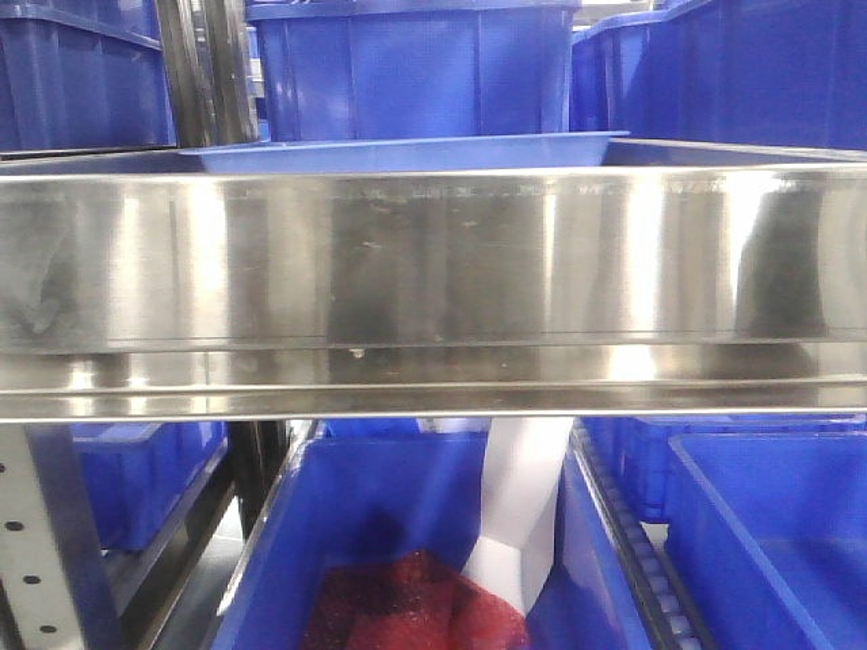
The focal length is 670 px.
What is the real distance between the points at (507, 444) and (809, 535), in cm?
44.5
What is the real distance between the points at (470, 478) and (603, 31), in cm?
60.3
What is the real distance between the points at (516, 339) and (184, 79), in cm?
93.5
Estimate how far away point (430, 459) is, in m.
0.876
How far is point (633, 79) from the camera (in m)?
0.845
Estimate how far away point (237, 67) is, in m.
0.981
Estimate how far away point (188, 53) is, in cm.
96.1
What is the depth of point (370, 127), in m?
0.739
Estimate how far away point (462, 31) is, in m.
0.713
